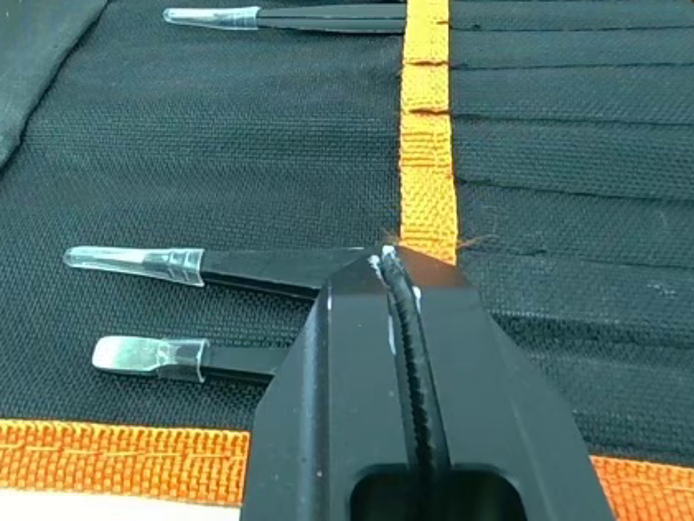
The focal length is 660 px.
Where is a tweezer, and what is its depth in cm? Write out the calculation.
Pixel: (351, 18)
Endpoints: (177, 23), (404, 18)
Span in pixels = sqrt((404 - 177)**2 + (23 - 18)**2) = 227 px
Physical span ~ 5.6 cm
Distance = focal length * physical span / span in pixels = 660 * 5.6 / 227 = 16.3 cm
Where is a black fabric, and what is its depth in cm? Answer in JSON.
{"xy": [623, 249], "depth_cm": 10.9}
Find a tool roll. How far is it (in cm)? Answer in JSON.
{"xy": [564, 134], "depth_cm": 12.2}
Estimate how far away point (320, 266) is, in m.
0.109
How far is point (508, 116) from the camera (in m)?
0.126
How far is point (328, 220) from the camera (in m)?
0.118
